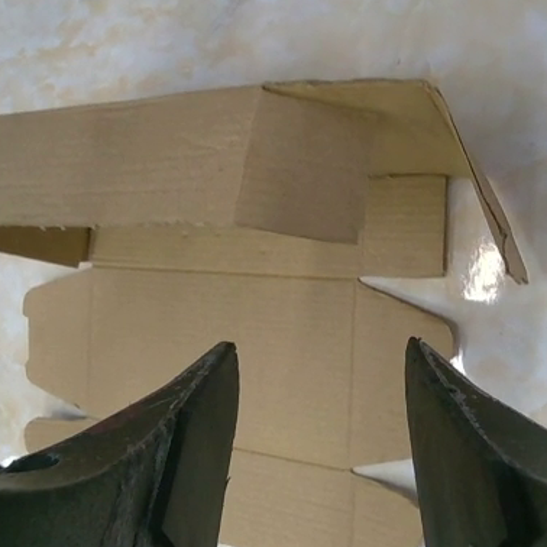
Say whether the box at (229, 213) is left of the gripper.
yes

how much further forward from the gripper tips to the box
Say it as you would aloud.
two inches

